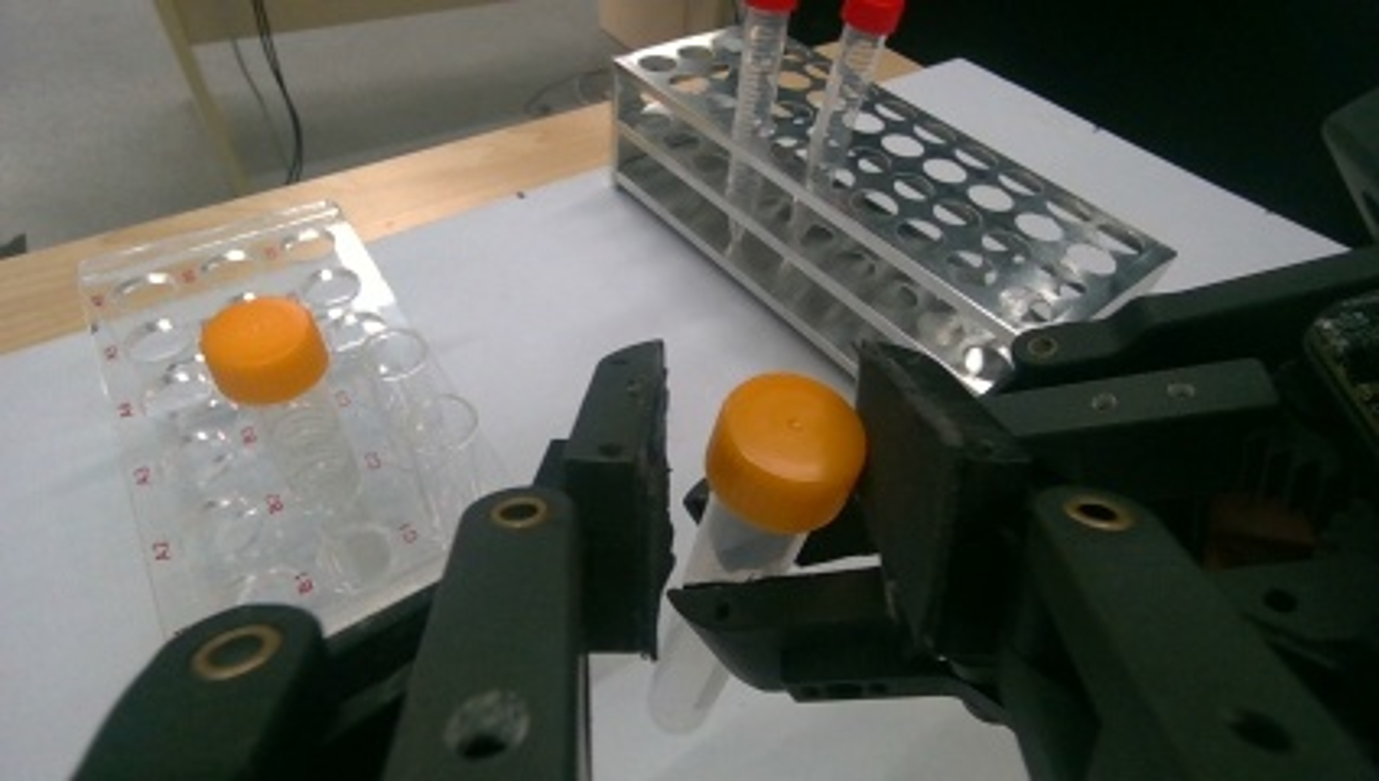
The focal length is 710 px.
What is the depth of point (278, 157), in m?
1.572
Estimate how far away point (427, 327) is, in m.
0.313
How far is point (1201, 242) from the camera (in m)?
0.419
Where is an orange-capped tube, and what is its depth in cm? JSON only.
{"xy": [788, 444], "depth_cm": 9.0}
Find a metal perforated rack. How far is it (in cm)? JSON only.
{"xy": [944, 252], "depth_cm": 26.0}
